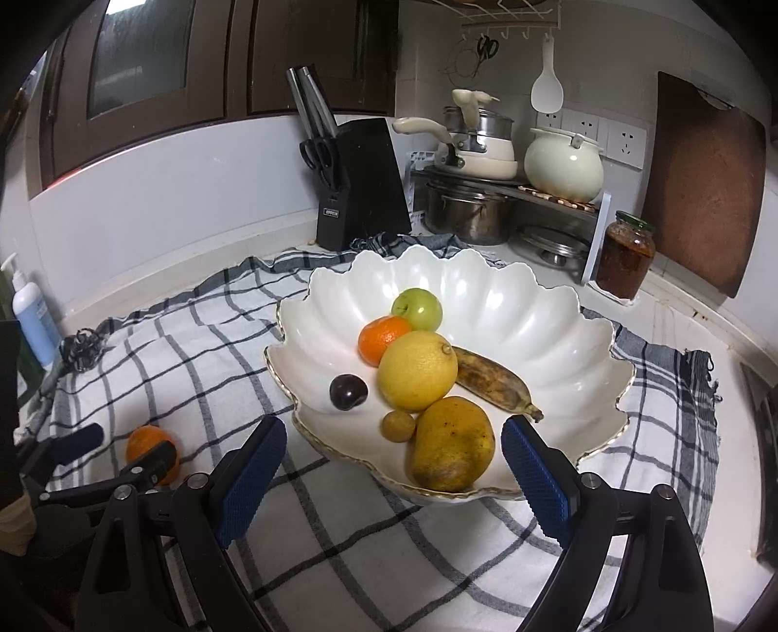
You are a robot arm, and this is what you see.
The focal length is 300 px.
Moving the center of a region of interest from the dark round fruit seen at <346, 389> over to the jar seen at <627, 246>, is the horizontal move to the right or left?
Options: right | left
right
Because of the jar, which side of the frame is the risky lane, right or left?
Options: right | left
right
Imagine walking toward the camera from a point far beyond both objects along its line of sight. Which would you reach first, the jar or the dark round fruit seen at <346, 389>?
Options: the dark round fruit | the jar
the jar
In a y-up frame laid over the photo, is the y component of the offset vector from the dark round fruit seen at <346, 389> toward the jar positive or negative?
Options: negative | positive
positive
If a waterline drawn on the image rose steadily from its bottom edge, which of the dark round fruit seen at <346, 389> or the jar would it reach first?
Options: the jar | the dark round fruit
the dark round fruit
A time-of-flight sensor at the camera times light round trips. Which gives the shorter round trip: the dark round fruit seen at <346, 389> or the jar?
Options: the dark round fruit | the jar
the dark round fruit
